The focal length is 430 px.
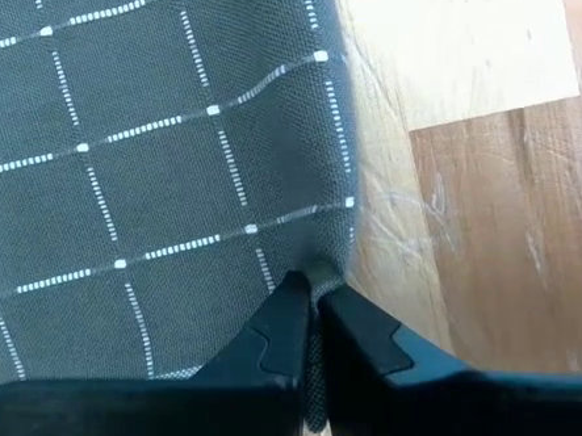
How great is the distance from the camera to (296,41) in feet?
0.326

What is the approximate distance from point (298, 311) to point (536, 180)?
0.231ft

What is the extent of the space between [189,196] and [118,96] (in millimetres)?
30

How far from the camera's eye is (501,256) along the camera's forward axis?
0.107 meters

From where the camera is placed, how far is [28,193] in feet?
0.340

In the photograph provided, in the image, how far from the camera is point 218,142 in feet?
0.337

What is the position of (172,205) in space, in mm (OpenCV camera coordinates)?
(-29, -3, 103)

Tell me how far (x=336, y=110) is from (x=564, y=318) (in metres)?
0.077

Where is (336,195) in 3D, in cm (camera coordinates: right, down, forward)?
(1.1, -0.5, 10.1)

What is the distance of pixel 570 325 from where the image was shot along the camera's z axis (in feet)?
0.355

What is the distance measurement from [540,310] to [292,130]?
76 mm

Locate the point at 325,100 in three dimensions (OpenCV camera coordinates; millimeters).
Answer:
(8, -27, 100)

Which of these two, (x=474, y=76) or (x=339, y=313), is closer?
(x=339, y=313)

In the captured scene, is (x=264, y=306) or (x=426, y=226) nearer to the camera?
(x=264, y=306)

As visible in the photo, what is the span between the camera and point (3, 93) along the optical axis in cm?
10.2

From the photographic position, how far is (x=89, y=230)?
104 millimetres

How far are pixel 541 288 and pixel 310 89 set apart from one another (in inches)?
2.97

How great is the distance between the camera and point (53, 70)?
10.1cm

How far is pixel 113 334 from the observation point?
4.13 inches

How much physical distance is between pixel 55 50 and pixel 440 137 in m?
0.097

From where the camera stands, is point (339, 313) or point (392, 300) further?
point (392, 300)
